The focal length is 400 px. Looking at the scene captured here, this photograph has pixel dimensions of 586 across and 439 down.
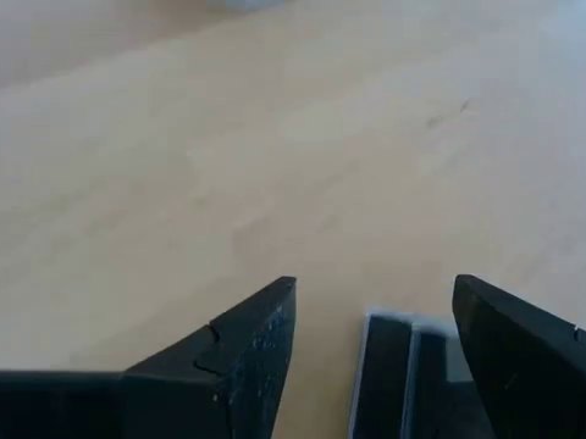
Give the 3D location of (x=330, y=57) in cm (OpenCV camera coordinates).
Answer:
(1.5, -6.4, 15.6)

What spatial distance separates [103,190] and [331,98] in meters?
0.086

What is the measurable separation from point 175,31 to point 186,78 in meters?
0.023

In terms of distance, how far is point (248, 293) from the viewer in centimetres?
12.4

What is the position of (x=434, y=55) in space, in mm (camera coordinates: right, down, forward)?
(59, -68, 160)

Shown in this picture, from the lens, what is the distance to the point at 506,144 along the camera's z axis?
0.147 meters

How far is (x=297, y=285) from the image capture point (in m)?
0.125

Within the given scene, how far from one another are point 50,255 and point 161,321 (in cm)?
4.0

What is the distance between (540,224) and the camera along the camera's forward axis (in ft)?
0.446

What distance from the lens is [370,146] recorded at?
14.4 cm

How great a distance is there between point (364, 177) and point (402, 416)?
78 millimetres

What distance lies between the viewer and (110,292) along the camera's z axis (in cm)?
12.2

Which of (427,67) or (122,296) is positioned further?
(427,67)

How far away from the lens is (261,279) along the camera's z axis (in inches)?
4.93

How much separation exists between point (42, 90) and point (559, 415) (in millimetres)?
172

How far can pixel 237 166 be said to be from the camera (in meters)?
0.138

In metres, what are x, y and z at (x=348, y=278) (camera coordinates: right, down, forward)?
(0.018, 0.019, 0.126)

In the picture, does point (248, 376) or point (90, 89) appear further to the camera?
point (90, 89)

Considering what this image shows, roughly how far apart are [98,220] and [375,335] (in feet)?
0.309

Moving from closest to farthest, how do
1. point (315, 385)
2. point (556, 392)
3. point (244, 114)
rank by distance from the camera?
1. point (556, 392)
2. point (315, 385)
3. point (244, 114)

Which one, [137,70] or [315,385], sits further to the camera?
[137,70]

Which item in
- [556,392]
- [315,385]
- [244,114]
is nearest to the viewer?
[556,392]

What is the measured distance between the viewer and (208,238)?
0.423 feet
